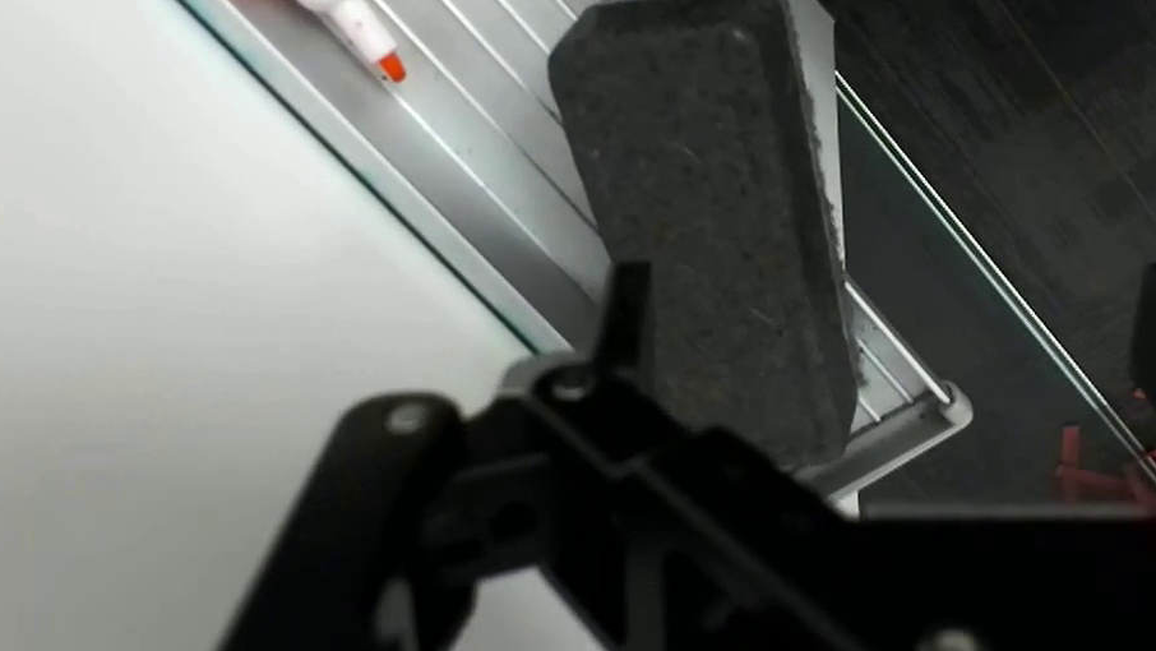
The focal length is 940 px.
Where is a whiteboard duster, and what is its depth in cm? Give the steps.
Location: (708, 208)
Edges: (608, 252), (829, 207)
Apparent size = sqrt((829 - 608)^2 + (252 - 207)^2) = 226 px
Physical size ≈ 5.5 cm
Distance = focal length * physical size / apparent size = 940 * 5.5 / 226 = 22.9 cm
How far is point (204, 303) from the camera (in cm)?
18.0
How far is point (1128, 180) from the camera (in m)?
1.38
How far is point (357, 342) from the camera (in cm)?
20.4
